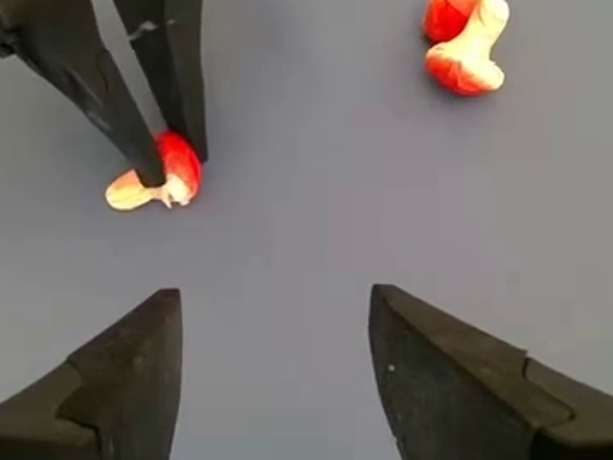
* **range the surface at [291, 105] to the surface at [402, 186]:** 5.5 centimeters.
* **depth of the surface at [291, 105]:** 23.2 centimeters.
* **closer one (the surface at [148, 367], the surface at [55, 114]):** The surface at [148, 367].
